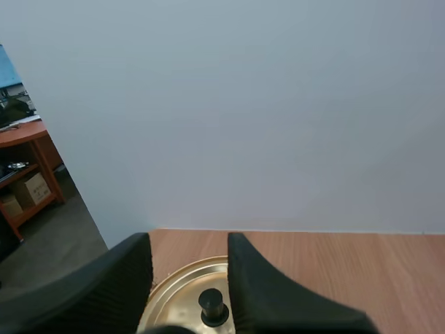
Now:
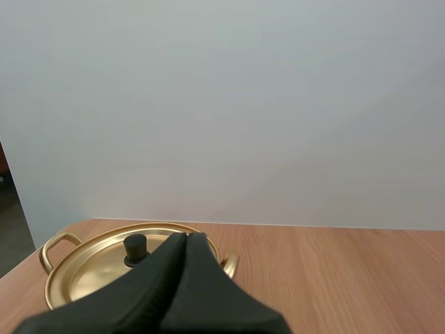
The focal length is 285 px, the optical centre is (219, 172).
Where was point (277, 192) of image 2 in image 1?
[356, 198]
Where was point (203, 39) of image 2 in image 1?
[259, 36]
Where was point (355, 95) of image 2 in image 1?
out of view
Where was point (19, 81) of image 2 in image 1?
[70, 104]
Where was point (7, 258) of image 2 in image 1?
[88, 237]
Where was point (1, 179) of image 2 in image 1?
hidden
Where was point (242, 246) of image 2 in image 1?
[319, 264]
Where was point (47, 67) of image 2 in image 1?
[93, 88]
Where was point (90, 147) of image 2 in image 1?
[147, 163]
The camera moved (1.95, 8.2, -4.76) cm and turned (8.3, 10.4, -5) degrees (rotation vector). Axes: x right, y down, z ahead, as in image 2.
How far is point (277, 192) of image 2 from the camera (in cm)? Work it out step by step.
In image 1: (356, 198)
Lens distortion: small
With the camera's turn undone = (356, 198) rotated by (-8.3, -10.4, 5) degrees = (295, 247)
Disparity in y = 247 - 192 = 55 px
Pixels from centre = 247 - 172 = 75 px
Depth = (focal length * move down - pixels from centre * move ahead) / disparity = (285 * 8.2 - 75 * (-4.76)) / 55 = (2337 - (-357)) / 55 = 2694 / 55 = 49.0 cm
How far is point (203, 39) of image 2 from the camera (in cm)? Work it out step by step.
In image 1: (259, 36)
Lens distortion: small
With the camera's turn undone = (259, 36) rotated by (-8.3, -10.4, 5) degrees = (215, 86)
Disparity in y = 86 - 39 = 47 px
Pixels from centre = 86 - 172 = -86 px
Depth = (focal length * move down - pixels from centre * move ahead) / disparity = (285 * 8.2 - (-86) * (-4.76)) / 47 = (2337 - 409.36) / 47 = 1927.64 / 47 = 41.0 cm
